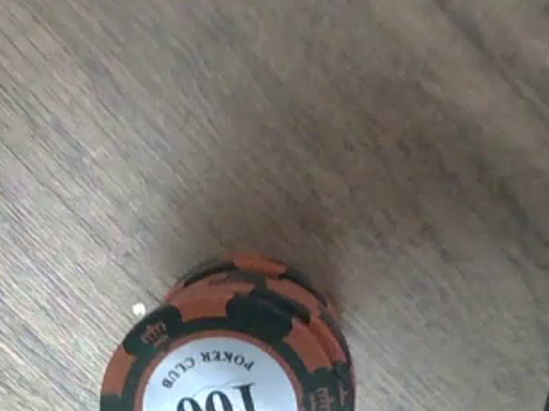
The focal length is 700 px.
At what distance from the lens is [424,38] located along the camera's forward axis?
0.466 feet

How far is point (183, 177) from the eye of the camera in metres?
0.15

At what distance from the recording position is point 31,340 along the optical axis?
0.507 ft

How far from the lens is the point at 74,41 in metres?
0.14

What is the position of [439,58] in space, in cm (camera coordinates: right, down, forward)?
(3.4, -3.0, 14.3)

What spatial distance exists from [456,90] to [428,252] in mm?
35

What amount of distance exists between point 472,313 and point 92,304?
0.08 metres

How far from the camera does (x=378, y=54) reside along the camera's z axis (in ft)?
0.47

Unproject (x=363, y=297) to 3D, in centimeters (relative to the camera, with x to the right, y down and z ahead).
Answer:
(1.9, 1.9, 15.1)

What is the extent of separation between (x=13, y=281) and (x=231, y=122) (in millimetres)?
59

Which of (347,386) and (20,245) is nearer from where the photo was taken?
(347,386)

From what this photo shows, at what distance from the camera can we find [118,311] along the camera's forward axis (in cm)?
15.3

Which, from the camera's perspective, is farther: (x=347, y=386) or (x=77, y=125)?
(x=77, y=125)

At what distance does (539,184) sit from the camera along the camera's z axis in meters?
0.15

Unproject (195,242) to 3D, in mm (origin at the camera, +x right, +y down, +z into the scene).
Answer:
(-17, 8, 150)

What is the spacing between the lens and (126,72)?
0.14 m

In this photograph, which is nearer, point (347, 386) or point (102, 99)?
point (347, 386)

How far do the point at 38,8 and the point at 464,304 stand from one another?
0.360ft

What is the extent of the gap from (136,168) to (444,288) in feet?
0.23

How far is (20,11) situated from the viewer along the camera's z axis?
0.14 m
